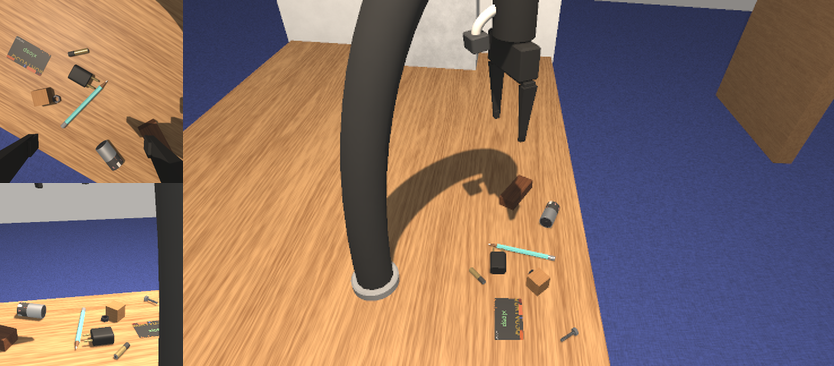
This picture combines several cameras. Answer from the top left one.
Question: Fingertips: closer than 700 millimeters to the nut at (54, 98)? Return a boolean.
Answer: True

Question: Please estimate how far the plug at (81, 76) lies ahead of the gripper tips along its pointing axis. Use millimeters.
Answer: About 278 millimeters.

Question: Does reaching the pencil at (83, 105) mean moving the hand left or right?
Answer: Left.

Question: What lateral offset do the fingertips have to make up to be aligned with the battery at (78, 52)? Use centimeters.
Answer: Left by 4.9 centimeters.

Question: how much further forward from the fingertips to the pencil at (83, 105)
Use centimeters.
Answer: About 29.3 centimeters.

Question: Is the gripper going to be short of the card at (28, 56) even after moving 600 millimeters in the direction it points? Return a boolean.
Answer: False

